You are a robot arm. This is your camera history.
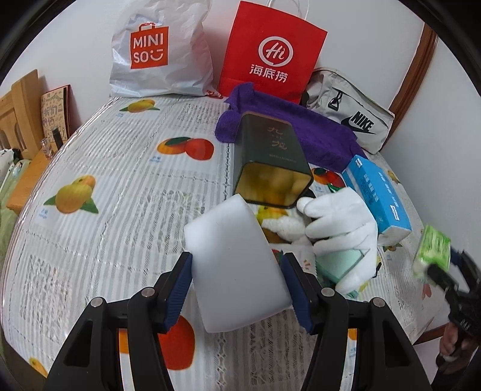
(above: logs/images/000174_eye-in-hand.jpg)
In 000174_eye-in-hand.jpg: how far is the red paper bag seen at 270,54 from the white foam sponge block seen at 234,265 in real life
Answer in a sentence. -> The vector from the white foam sponge block seen at 234,265 to the red paper bag seen at 270,54 has a length of 18.3 inches.
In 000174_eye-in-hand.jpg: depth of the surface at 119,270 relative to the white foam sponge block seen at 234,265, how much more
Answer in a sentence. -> The distance from the camera to the surface at 119,270 exceeds that to the white foam sponge block seen at 234,265 by 1.3 inches.
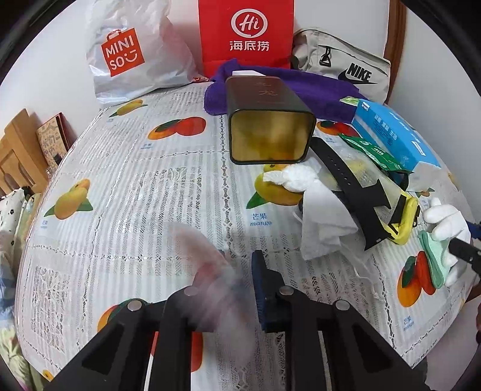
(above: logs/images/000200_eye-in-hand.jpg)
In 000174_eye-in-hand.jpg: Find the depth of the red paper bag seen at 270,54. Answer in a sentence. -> The scene depth at the red paper bag seen at 270,54 is 12.7 inches.
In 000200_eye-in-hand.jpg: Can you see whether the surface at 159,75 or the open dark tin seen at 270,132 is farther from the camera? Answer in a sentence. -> Of the pair the surface at 159,75 and the open dark tin seen at 270,132, the one farther out is the surface at 159,75.
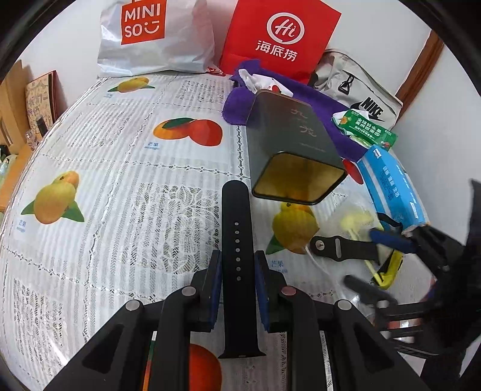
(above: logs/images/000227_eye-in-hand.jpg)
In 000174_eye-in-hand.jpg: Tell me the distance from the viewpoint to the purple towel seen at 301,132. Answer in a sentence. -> The purple towel seen at 301,132 lies at roughly 14.7 inches from the camera.
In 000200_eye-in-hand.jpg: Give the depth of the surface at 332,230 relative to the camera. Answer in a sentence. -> The camera is separated from the surface at 332,230 by 4.9 inches.
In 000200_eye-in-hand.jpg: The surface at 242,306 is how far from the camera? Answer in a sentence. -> The scene depth at the surface at 242,306 is 4.2 inches.
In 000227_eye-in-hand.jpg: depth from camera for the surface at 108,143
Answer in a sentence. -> The photo places the surface at 108,143 at a depth of 6.4 inches.
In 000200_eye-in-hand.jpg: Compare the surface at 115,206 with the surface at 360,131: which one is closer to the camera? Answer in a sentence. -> Of the surface at 115,206 and the surface at 360,131, the one in front from the camera's view is the surface at 115,206.
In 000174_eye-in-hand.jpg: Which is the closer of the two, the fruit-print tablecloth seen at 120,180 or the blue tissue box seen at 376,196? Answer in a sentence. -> Looking at the fruit-print tablecloth seen at 120,180 and the blue tissue box seen at 376,196, the camera sits closer to the fruit-print tablecloth.
